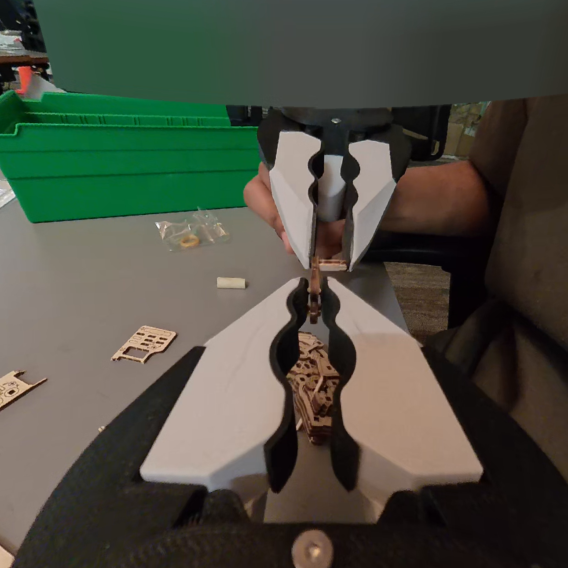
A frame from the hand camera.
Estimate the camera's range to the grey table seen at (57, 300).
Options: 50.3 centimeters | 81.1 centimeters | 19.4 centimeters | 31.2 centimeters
31.2 centimeters
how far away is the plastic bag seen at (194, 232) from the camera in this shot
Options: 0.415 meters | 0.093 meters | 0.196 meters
0.415 meters
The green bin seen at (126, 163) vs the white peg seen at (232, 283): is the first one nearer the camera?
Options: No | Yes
No
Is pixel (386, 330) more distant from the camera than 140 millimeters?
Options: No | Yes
No
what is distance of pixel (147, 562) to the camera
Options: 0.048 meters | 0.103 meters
0.048 meters
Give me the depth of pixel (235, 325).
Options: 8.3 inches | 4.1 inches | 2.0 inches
4.1 inches
